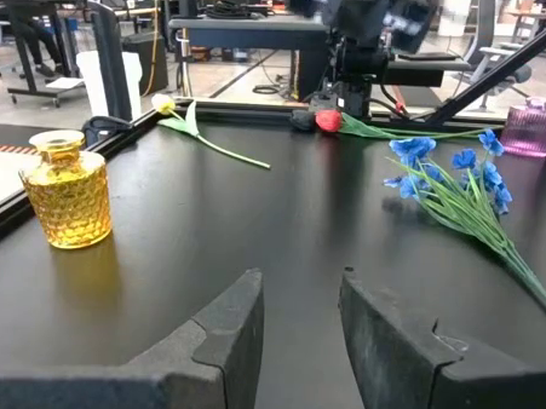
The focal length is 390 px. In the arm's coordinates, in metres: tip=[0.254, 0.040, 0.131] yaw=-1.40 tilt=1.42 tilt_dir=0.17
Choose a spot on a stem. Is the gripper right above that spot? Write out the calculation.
Stem: at (511, 255)
Going straight down, the gripper lands: below the image
Offset right in the image ~ 0.217 m
Offset up in the image ~ 0.218 m
Image right, in the arm's axes = (cos(yaw), sin(yaw)) = (cos(-1.40), sin(-1.40)) = (0.170, -0.985)
Image up, in the arm's axes = (-sin(yaw), cos(yaw)) = (0.985, 0.170)
Move = offset right * image right + offset up * image up = 0.217 * (0.170, -0.985) + 0.218 * (0.985, 0.170) = (0.252, -0.177) m
New position = tip + move = (0.254, 0.040) + (0.252, -0.177) = (0.506, -0.137) m
Length of the move = sqrt(0.252**2 + (-0.177)**2) = 0.308 m
Lined up (within 0.02 m)? 0.308 >= 0.02, so no
